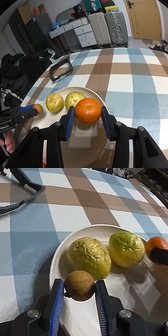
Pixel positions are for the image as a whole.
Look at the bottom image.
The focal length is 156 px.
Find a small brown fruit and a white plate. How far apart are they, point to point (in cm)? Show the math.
Small brown fruit: at (79, 285), depth ≈ 12.1 cm
White plate: at (84, 329), depth ≈ 13.9 cm
Offset across the image ≈ 5.3 cm
Depth offset = 13.9 - 12.1 = 1.8 cm
Total distance = √(offset across the image² + depth offset²) = √(5.3² + 1.8²) = 5.6 cm
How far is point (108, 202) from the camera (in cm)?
33.7
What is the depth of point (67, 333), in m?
0.11
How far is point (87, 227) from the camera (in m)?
0.20
